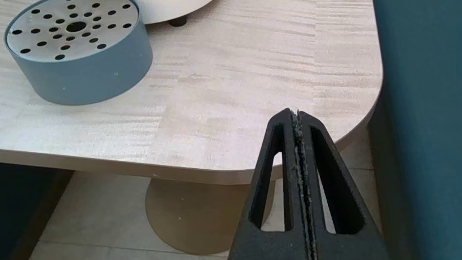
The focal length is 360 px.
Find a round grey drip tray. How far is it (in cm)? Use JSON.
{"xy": [78, 45], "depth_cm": 31.5}
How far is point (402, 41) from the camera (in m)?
0.88
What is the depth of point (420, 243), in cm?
59.0
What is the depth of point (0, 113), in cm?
32.9
